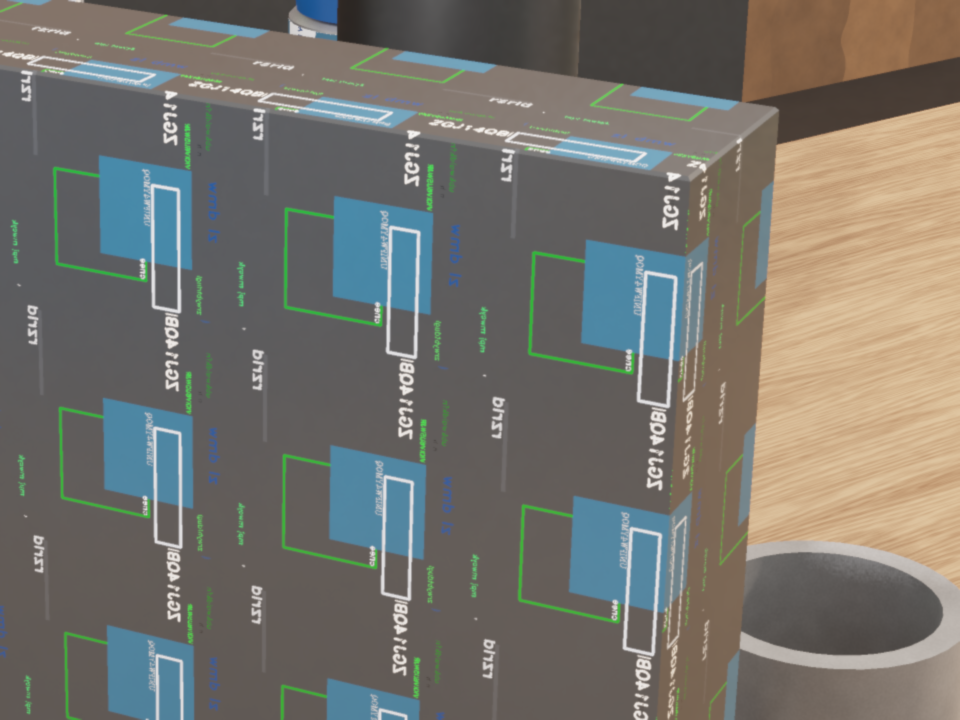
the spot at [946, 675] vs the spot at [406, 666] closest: the spot at [406, 666]
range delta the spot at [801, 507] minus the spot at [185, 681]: 44.7 centimetres
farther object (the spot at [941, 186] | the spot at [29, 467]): the spot at [941, 186]
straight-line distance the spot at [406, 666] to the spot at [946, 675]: 31.4 centimetres
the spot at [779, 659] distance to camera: 90.8 centimetres
